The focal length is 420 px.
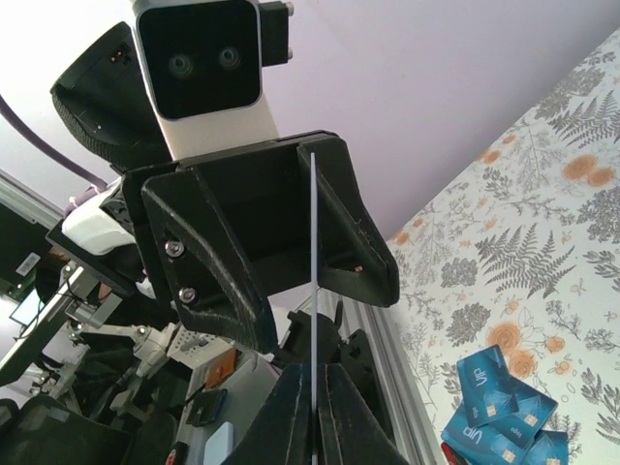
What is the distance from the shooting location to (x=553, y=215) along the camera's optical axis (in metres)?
0.516

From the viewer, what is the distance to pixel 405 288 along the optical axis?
0.661 meters

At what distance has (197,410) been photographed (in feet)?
3.072

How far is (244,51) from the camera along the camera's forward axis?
160 millimetres

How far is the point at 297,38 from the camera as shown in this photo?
664 millimetres

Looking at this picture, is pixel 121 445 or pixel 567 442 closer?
pixel 567 442

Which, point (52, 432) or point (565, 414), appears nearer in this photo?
point (565, 414)

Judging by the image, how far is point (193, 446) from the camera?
0.866 meters

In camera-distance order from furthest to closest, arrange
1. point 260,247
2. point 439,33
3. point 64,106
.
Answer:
point 439,33
point 64,106
point 260,247

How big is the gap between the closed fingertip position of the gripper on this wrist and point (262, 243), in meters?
0.099

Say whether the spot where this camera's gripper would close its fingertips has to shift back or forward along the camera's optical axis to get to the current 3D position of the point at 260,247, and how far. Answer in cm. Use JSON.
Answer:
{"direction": "forward", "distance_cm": 9.2}

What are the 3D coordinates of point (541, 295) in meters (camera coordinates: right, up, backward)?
(0.257, -0.070, -0.457)

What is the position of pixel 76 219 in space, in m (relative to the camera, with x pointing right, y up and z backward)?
(-0.250, 0.014, -0.443)

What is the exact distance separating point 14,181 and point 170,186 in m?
0.765

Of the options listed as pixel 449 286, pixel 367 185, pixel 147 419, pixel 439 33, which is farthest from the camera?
pixel 147 419

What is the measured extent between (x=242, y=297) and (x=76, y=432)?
2451 millimetres

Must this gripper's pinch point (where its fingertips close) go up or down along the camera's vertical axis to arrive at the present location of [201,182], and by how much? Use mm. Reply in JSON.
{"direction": "up", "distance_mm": 53}

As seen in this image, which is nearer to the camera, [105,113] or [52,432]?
[105,113]

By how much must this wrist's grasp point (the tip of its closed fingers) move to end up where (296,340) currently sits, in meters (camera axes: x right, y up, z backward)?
(-0.018, -0.098, -0.416)

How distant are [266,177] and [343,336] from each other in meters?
0.571

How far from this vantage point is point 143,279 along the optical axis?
0.516 meters

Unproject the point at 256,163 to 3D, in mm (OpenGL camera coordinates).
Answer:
(-22, 29, -172)

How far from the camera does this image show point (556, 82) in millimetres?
714

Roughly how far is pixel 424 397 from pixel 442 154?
1.459ft

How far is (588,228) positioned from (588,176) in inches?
3.35

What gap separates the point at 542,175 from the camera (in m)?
0.576

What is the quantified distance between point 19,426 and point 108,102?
94.47 inches
